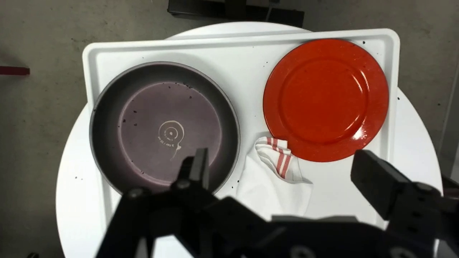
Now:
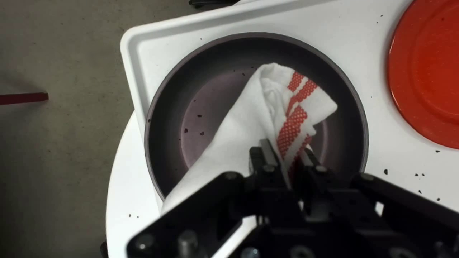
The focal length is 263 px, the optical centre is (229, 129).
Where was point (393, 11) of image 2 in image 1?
[274, 60]
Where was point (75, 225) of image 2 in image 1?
[39, 192]
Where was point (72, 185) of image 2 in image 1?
[41, 154]
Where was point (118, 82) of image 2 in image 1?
hidden
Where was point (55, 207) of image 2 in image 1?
[23, 173]
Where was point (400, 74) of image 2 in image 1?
[273, 104]
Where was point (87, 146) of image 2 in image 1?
[60, 121]
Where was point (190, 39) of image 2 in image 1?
[135, 56]
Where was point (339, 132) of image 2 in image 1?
[228, 137]
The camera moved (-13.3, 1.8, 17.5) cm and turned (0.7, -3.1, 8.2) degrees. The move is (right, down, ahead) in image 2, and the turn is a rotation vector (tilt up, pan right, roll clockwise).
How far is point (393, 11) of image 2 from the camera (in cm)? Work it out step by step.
Match in image 1: (274, 60)
Lens distortion: small
Without the rotation = (274, 60) rotated by (-0.7, 3.1, -8.2) degrees = (278, 56)
Disparity in x = 278 - 393 = -115 px
Pixels from centre = 278 - 229 = 49 px
Depth = (focal length * move right - pixels from centre * move ahead) / disparity = (263 * (-13.3) - 49 * 17.5) / (-115) = (-3497.9 - 857.5) / (-115) = -4355.4 / (-115) = 37.9 cm
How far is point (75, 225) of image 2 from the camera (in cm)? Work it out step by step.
Match in image 1: (39, 192)
Lens distortion: small
Without the rotation = (39, 192) rotated by (-0.7, 3.1, -8.2) degrees = (70, 218)
Disparity in y = 218 - 225 = -7 px, too small to triangulate
Depth ≈ 133.9 cm
